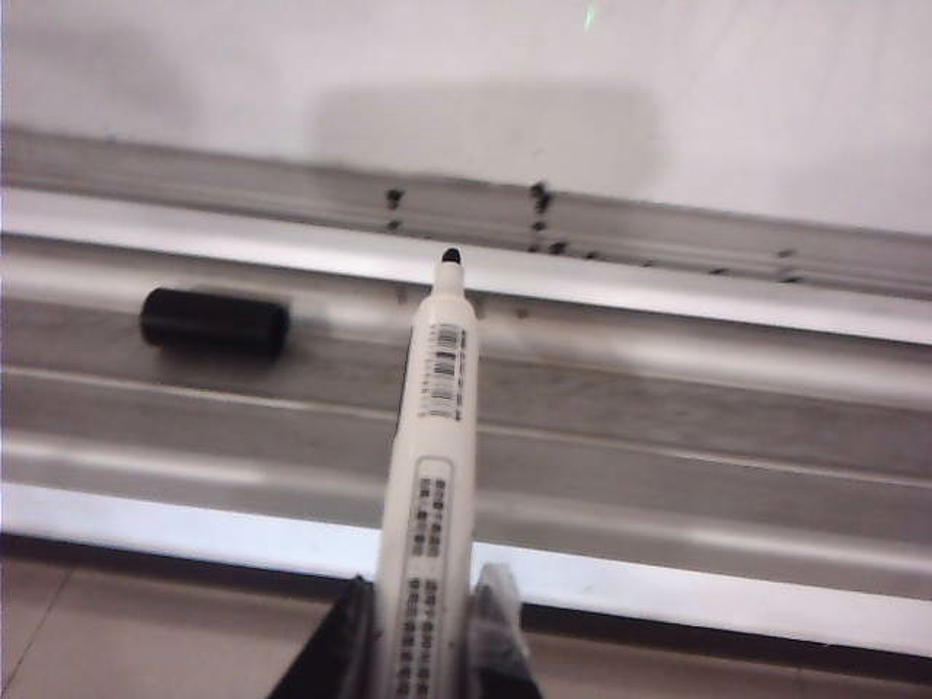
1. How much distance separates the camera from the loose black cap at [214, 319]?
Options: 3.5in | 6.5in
6.5in
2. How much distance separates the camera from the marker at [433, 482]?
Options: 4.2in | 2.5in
4.2in
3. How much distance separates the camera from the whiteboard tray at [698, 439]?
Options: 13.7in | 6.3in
6.3in
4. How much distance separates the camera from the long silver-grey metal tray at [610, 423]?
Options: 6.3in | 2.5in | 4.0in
6.3in
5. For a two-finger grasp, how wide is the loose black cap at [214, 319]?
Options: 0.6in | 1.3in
0.6in
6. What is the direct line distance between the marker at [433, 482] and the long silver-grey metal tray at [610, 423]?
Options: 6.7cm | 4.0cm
6.7cm
